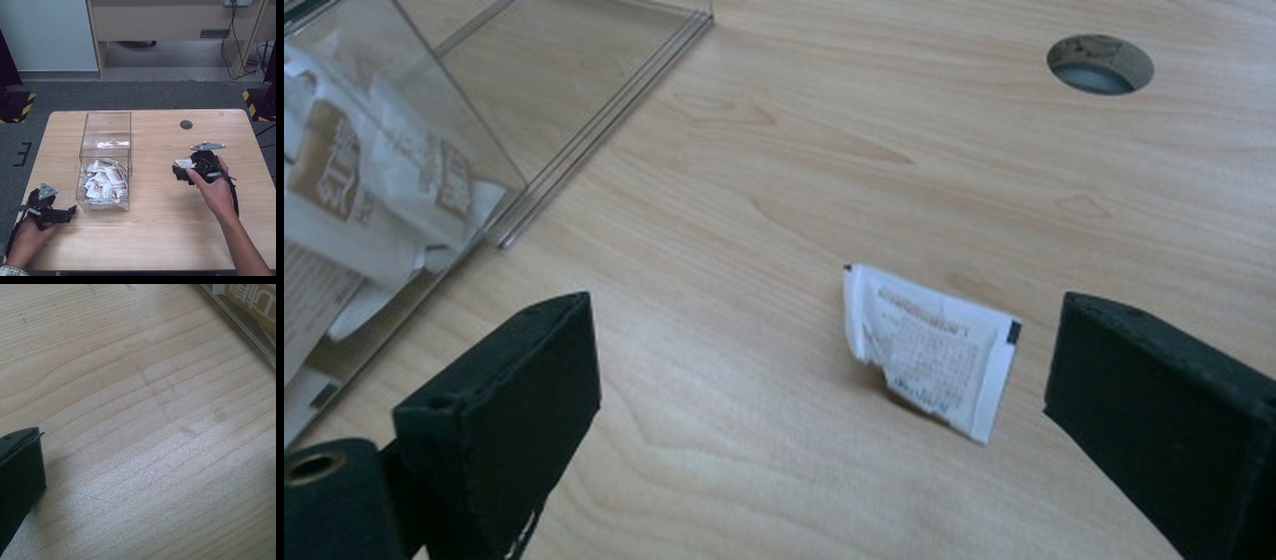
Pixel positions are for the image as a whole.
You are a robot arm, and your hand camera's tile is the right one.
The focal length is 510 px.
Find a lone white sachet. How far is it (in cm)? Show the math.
Position in the image: (928, 350)
Edge pixels: (843, 327), (1004, 381)
Size in pixels = sqrt((1004 - 843)^2 + (381 - 327)^2) = 170 px
Physical size ≈ 5.9 cm
Depth = focal length * physical size / size in pixels = 510 * 5.9 / 170 = 17.7 cm
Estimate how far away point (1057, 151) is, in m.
0.229
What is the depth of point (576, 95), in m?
0.279
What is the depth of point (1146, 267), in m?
0.194
